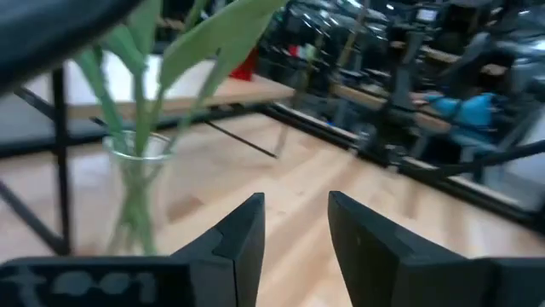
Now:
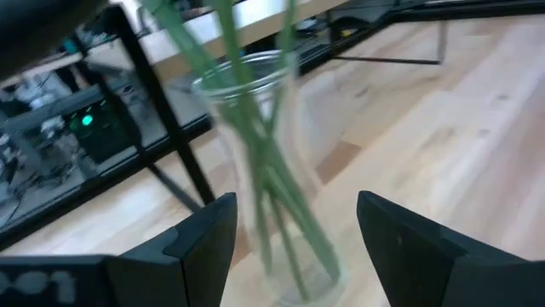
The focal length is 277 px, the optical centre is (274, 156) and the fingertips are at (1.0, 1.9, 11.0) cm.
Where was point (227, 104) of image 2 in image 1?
[128, 165]
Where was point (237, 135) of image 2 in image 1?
[125, 181]
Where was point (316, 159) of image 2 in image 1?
[167, 202]
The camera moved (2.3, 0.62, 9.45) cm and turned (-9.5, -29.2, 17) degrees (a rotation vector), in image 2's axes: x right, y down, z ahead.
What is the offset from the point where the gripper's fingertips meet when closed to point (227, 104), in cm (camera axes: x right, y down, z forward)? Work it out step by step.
Same point in image 1: (128, 165)
Lens distortion: small
Corrected for the turn = (128, 165) rotated by (9.5, 29.2, -17) degrees = (281, 138)
Shift in x = 281 - 227 = 54 px
Pixels from centre = 281 - 274 = 7 px
Depth = (focal length · move right - pixels from centre · move ahead) / shift = (277 · 2.3 - 7 · 9.45) / 54 = (637.1 - 66.15) / 54 = 570.95 / 54 = 10.6 cm
Right of the camera = (x - centre x) · depth / focal length = (227 - 274) · 10.6 / 277 = -1.8 cm
Down from the camera = (y - centre y) · depth / focal length = (104 - 156) · 10.6 / 277 = -2.0 cm
Offset = (right, down, depth) - fingertips = (-1.8, -2.0, 10.6) - (1.0, 1.9, 11.0) = (-2.8, -3.9, -0.4) cm
Would closing now pinch that exact spot? no
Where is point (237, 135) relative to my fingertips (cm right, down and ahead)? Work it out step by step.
Same point in image 1: (125, 181)
Lens distortion: small
Corrected for the turn = (125, 181) rotated by (9.5, 29.2, -17) degrees = (283, 152)
Shift in x = 283 - 237 = 46 px
Pixels from centre = 283 - 274 = 9 px
Depth = (focal length · move right - pixels from centre · move ahead) / shift = (277 · 2.3 - 9 · 9.45) / 46 = (637.1 - 85.05) / 46 = 552.05 / 46 = 12.0 cm
Right of the camera = (x - centre x) · depth / focal length = (237 - 274) · 12.0 / 277 = -1.6 cm
Down from the camera = (y - centre y) · depth / focal length = (135 - 156) · 12.0 / 277 = -0.9 cm
Offset = (right, down, depth) - fingertips = (-1.6, -0.9, 12.0) - (1.0, 1.9, 11.0) = (-2.6, -2.8, 1.0) cm
Would closing now pinch that exact spot? no
